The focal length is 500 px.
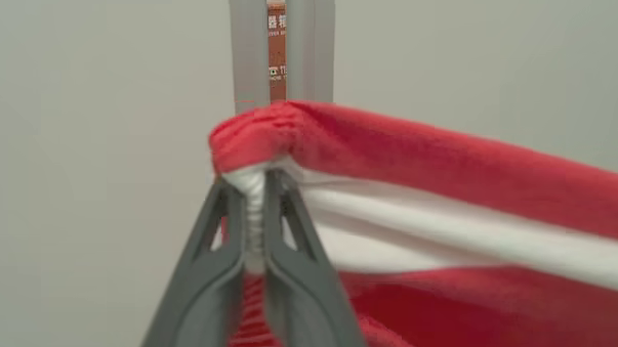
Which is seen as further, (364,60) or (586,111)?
(586,111)

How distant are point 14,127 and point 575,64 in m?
0.492

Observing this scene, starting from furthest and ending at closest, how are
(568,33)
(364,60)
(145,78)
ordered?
(568,33)
(364,60)
(145,78)

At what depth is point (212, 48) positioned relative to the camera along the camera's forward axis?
371mm

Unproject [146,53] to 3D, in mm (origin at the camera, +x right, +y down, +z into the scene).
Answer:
(-119, -89, 354)

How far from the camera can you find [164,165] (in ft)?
1.266

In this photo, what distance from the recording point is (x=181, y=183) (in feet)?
1.302

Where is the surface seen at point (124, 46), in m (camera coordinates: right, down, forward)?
(-0.133, -0.093, 0.346)

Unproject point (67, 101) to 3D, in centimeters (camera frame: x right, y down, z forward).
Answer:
(-17.5, -5.2, 34.1)

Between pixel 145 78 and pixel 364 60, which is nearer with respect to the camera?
pixel 145 78

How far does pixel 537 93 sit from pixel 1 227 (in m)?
0.479

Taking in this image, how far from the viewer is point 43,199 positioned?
0.357m

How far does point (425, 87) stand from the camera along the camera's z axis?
44.6cm

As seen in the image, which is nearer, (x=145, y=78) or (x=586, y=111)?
(x=145, y=78)

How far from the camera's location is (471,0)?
0.435 meters

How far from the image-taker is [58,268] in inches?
14.91

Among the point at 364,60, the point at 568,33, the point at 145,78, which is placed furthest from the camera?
the point at 568,33

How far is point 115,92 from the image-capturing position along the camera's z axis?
1.159 ft

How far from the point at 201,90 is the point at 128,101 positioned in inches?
2.21

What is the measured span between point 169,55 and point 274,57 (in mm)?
83

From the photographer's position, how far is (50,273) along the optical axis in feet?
1.240

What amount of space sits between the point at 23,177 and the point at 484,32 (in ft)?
1.301

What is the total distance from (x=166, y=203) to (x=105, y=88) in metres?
0.105
